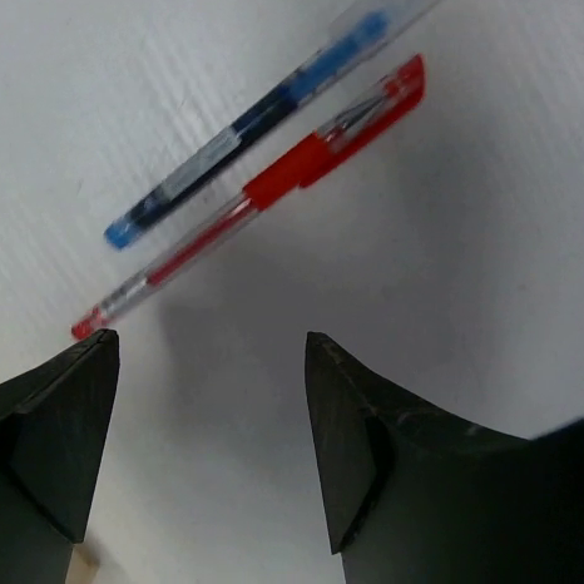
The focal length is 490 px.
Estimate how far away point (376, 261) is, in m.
0.168
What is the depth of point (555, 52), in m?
0.145
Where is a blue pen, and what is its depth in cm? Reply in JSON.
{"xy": [375, 29], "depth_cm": 14.8}
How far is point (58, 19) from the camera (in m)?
0.163
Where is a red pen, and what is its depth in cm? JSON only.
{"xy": [396, 94], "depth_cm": 15.1}
